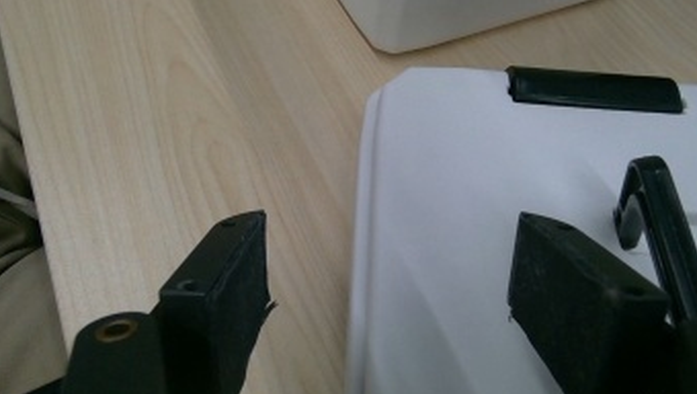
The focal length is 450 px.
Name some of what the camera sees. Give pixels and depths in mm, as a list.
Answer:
- white lid [466,222]: 147 mm

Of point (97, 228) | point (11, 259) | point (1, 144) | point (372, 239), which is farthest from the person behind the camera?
point (1, 144)

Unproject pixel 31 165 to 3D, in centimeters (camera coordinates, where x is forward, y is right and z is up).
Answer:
(17.8, -12.8, 1.3)

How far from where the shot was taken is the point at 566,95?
0.564 feet

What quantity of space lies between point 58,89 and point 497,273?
19.8 cm

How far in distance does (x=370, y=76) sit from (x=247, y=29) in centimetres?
6.6

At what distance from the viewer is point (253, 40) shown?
0.710 feet

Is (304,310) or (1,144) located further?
(1,144)

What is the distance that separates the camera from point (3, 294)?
240 mm

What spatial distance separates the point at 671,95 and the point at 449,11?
95 millimetres

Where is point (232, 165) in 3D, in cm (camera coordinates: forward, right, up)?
(18.4, -4.8, 1.3)

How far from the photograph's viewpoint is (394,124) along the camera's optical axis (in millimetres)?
165

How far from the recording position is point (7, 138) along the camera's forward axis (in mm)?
293

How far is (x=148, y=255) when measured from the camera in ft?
0.538

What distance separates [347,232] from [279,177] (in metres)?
0.037

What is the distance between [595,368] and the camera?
7.1cm

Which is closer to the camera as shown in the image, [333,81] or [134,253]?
[134,253]

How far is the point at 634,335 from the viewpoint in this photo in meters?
0.067
